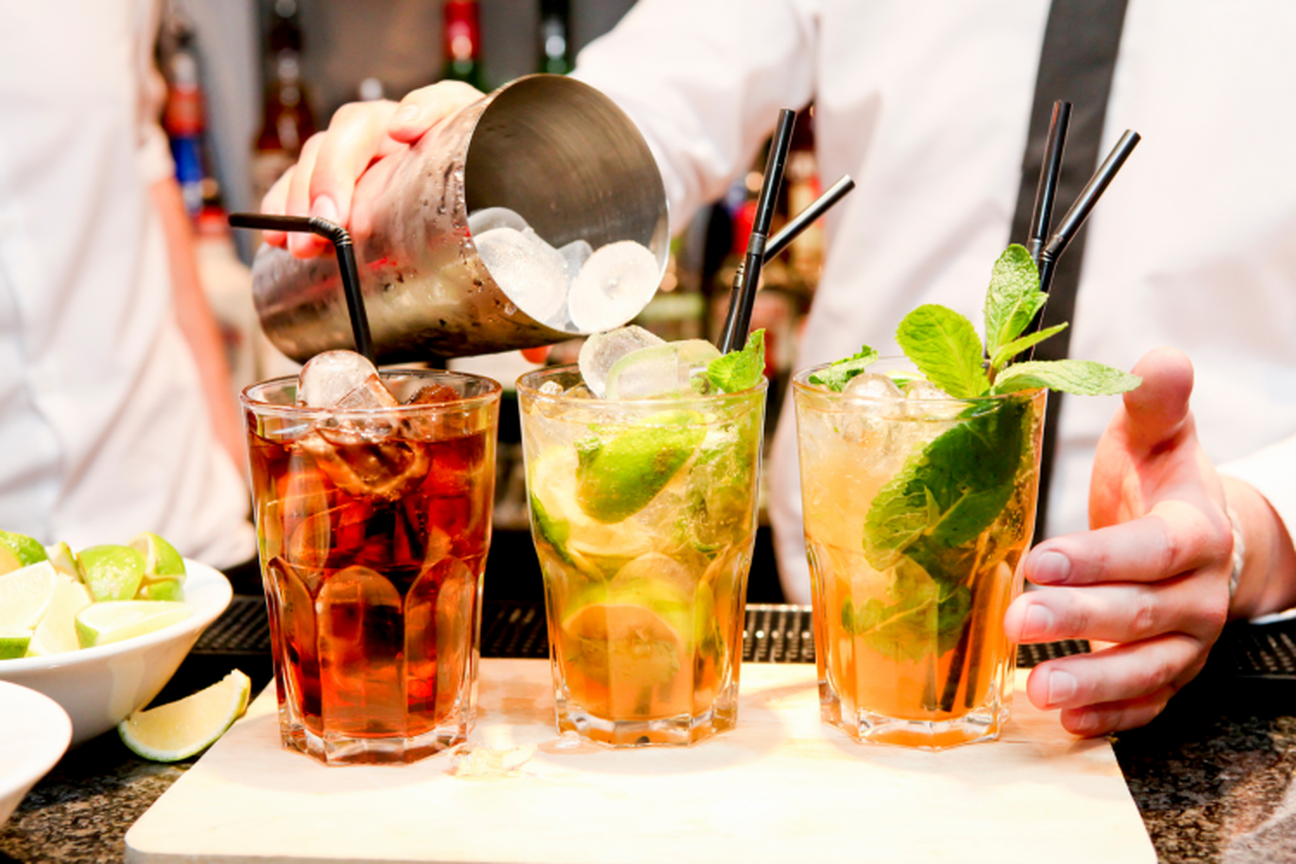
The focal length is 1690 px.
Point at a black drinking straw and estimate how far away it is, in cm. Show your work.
Pixel: (757, 239)
Endpoints: (726, 353), (788, 111)
Span in the image = √((788 - 726)² + (353 - 111)²) = 250 px
Physical span ≈ 8.1 cm
Depth = focal length · physical span / span in the image = 1690 · 8.1 / 250 = 54.8 cm
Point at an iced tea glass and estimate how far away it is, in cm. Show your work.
Pixel: (374, 562)
Endpoints: (370, 762), (384, 372)
Span in the image = √((384 - 370)² + (762 - 372)²) = 390 px
Physical span ≈ 12.2 cm
Depth = focal length · physical span / span in the image = 1690 · 12.2 / 390 = 52.9 cm
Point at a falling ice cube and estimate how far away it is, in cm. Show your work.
Pixel: (526, 270)
Endpoints: (486, 232), (562, 308)
Span in the image = √((562 - 486)² + (308 - 232)²) = 107 px
Physical span ≈ 3.6 cm
Depth = focal length · physical span / span in the image = 1690 · 3.6 / 107 = 56.9 cm
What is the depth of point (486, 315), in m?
0.56
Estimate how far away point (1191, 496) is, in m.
0.55
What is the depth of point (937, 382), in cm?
52.0
